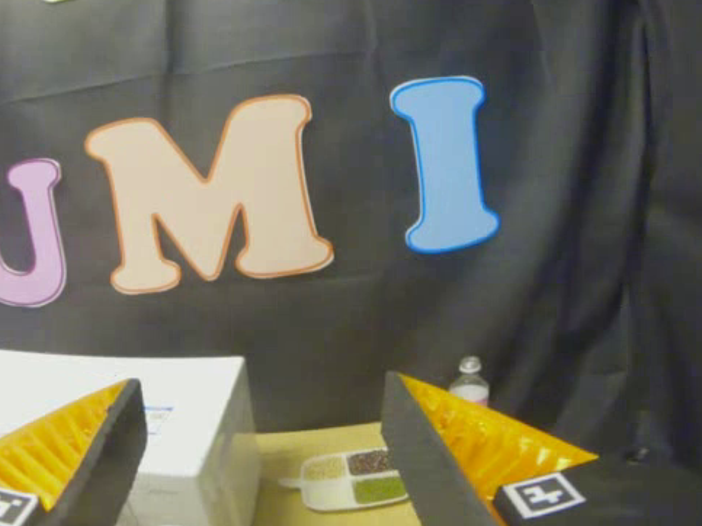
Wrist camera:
depth from camera for the food tray seen at (353, 478)
=> 61.0 centimetres
I'm trying to figure out if the microwave seen at (196, 455) or the spot at pixel (247, 218) is closer to the camera. Which?
=> the microwave seen at (196, 455)
Camera-to-spot at pixel (544, 102) range?
=> 68.6 centimetres
What's the range from the camera to the spot at pixel (375, 250)?
=> 71.3 centimetres
How far into the scene is the spot at pixel (275, 515), counting from the camera?
=> 54.6 centimetres
What depth does the camera see the spot at pixel (25, 250) at?
=> 66.5 centimetres
What is the direct line distance between the microwave seen at (196, 455) and the spot at pixel (247, 523)?
=> 23.4 centimetres
